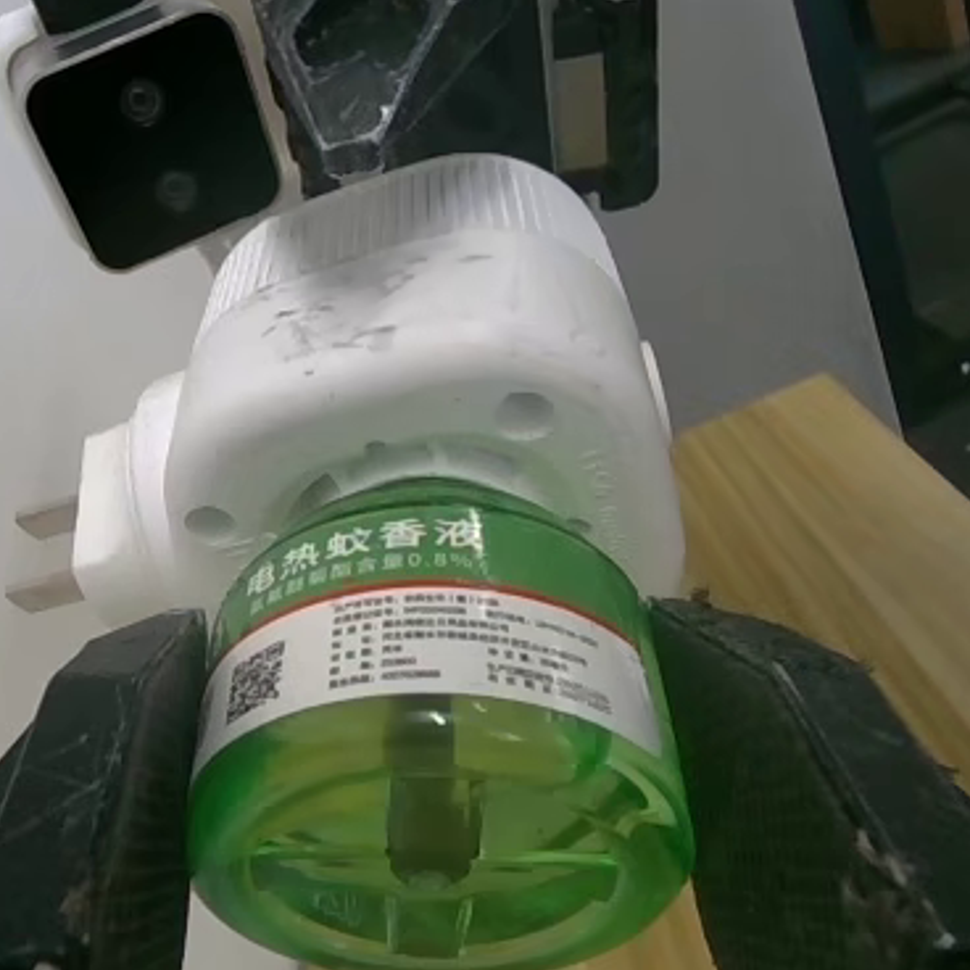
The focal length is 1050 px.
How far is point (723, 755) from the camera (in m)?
0.080
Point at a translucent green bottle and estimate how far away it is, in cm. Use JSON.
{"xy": [404, 731], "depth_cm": 7.2}
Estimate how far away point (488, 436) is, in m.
0.099
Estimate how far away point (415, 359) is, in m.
0.095
